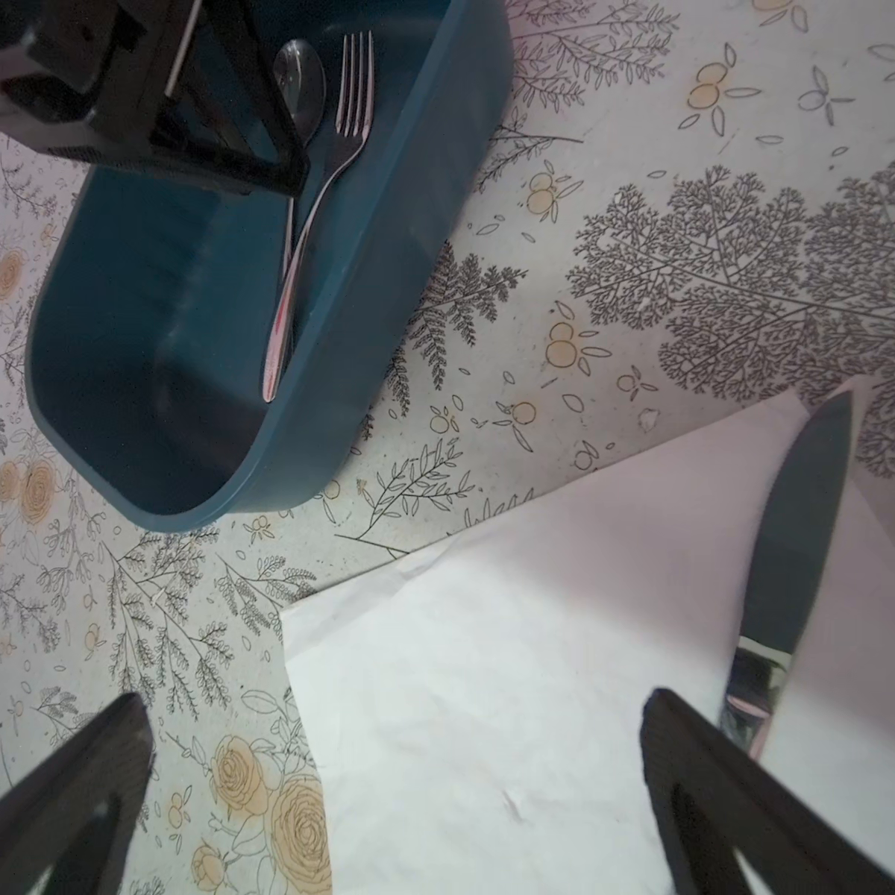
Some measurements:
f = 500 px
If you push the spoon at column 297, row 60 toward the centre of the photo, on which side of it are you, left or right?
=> Left.
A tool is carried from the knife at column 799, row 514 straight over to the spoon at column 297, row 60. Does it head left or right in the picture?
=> Left.
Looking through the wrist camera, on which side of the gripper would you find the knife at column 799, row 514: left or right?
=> Right.
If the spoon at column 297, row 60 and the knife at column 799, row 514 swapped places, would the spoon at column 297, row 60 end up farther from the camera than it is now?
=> No.
